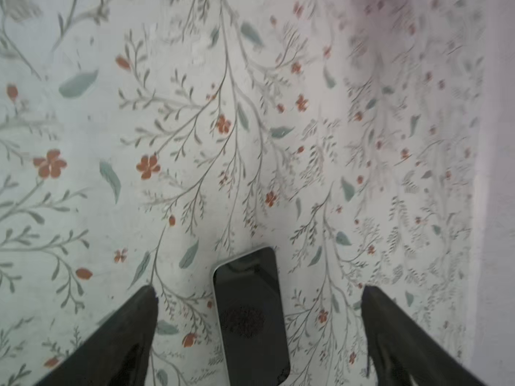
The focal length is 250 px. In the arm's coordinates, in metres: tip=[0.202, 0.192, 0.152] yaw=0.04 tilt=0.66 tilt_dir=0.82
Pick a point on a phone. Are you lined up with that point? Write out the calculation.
Phone: pixel (245, 278)
Spot straight below the gripper: (183, 218)
Gap right in the picture ≈ 0.060 m
Gap up in the picture ≈ -0.062 m
Picture right, in the arm's axes = (cos(yaw), sin(yaw)) = (cos(0.04), sin(0.04)) = (0.999, 0.040)
Picture up, in the arm's axes = (-sin(yaw), cos(yaw)) = (-0.040, 0.999)
Move = gap right · picture right + gap up · picture up = 0.060 · (0.999, 0.040) + (-0.062) · (-0.040, 0.999) = (0.062, -0.060) m
Target = tip + move = (0.202, 0.192) + (0.062, -0.060) = (0.264, 0.132) m
Length of the move = √(0.062² + (-0.060)²) = 0.086 m
Lined up (within 0.02 m)? 0.086 ≥ 0.02, so no
